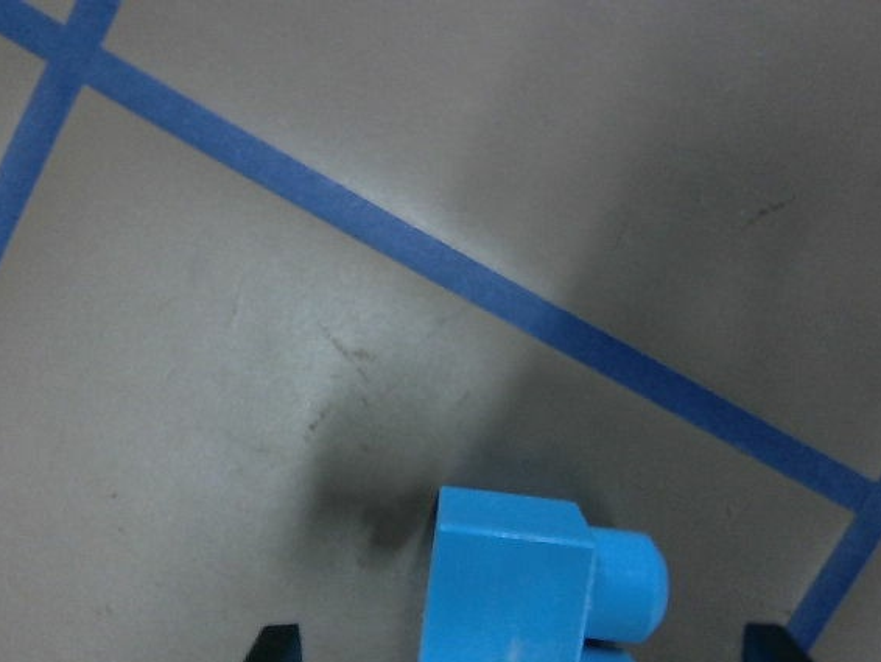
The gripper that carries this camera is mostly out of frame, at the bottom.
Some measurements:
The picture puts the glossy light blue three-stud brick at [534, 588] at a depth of 0.17 m.
